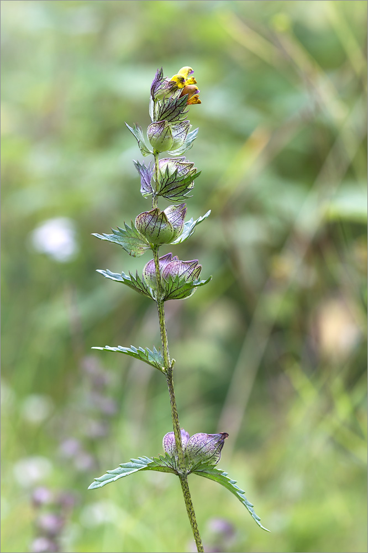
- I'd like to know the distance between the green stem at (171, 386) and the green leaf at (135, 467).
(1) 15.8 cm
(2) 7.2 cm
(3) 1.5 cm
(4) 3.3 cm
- 4
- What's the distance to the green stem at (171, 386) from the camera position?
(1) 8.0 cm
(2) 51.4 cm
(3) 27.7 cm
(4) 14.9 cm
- 3
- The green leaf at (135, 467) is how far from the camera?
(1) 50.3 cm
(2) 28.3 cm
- 2
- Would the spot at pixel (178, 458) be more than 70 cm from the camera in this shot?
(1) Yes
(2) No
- 2
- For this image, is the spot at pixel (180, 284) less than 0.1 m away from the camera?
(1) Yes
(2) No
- 2
